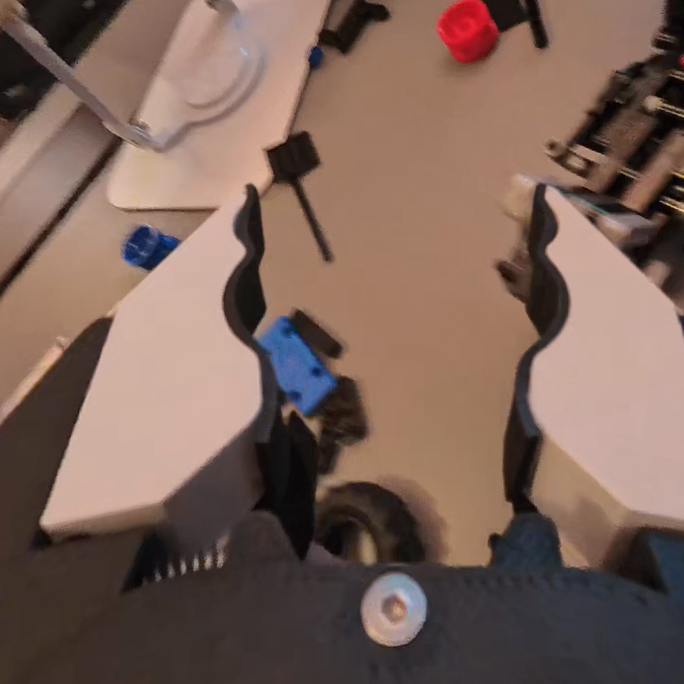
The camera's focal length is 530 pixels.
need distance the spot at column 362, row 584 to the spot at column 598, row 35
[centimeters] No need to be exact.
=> 30 cm
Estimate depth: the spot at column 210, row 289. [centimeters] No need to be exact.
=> 10 cm
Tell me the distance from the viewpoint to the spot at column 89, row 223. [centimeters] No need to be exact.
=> 44 cm
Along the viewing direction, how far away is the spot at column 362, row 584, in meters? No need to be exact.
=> 0.06 m
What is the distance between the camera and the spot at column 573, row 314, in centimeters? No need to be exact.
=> 9 cm
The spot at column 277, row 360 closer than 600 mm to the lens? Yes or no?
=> yes
